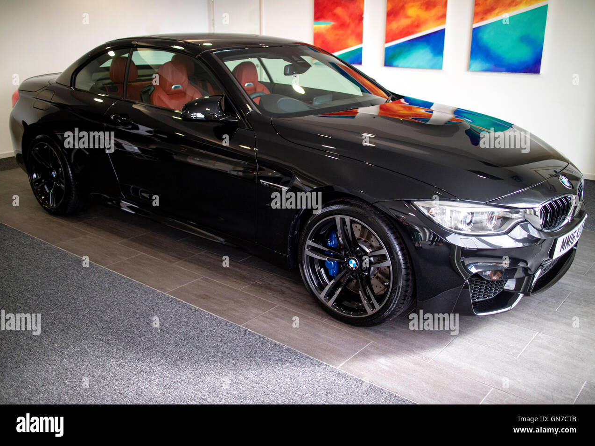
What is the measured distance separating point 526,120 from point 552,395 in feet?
13.2

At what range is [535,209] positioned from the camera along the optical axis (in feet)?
7.45

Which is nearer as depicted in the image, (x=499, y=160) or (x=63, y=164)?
(x=499, y=160)

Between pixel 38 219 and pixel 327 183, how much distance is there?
272 centimetres

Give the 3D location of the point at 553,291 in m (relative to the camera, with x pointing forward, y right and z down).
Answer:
(3.00, 1.46, 0.39)

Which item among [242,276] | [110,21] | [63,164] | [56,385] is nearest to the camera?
[56,385]

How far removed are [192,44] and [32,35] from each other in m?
3.95

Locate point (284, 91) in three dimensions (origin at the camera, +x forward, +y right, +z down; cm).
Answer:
(306, -7, -76)

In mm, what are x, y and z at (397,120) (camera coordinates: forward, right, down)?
(2755, 525, -536)

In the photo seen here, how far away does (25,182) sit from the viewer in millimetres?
5068

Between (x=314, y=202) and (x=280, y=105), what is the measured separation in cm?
66

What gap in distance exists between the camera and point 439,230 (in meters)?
2.19

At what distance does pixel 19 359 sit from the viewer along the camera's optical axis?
2.39 m

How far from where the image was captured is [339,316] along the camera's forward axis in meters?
2.64

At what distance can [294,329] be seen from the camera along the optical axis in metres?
2.62

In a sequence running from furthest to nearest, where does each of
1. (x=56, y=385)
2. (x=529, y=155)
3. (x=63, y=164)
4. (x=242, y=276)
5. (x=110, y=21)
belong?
(x=110, y=21) → (x=63, y=164) → (x=242, y=276) → (x=529, y=155) → (x=56, y=385)

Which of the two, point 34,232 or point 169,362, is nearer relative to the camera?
point 169,362

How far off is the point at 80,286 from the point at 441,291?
6.69 ft

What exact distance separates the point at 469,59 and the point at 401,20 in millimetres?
1007

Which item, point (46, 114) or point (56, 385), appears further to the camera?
point (46, 114)

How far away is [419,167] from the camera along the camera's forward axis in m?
2.30

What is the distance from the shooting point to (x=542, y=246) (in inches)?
90.8

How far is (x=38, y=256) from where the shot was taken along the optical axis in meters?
3.45
